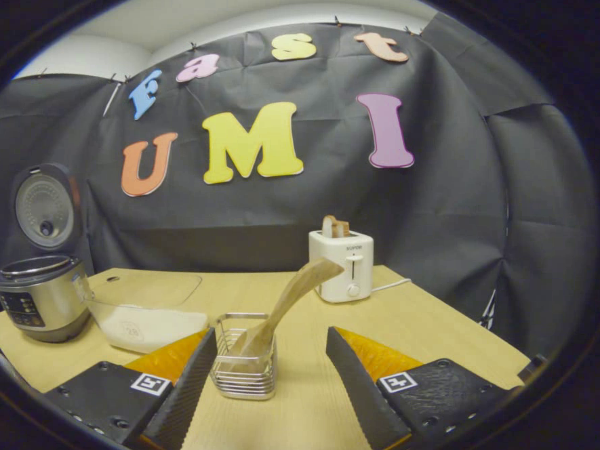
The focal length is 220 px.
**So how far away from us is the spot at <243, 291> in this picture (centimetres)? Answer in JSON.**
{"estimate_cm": 55.0}

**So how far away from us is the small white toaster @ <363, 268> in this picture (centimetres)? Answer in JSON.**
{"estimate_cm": 48.1}

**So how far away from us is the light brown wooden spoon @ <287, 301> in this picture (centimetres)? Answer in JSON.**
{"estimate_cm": 19.6}

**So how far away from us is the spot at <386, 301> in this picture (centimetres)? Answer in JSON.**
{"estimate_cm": 47.3}

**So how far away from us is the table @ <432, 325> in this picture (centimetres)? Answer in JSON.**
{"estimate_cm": 34.0}

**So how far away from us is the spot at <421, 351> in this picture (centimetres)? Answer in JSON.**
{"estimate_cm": 26.6}

